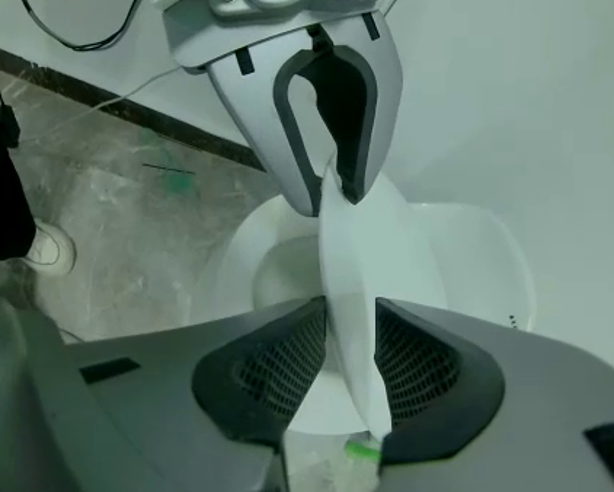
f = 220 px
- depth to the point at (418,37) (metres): 0.340
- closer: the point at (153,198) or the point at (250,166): point at (153,198)
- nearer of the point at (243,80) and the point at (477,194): point at (243,80)
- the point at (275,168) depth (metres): 0.109
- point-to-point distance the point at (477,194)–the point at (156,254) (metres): 1.001
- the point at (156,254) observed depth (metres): 0.549
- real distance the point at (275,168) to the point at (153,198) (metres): 0.620
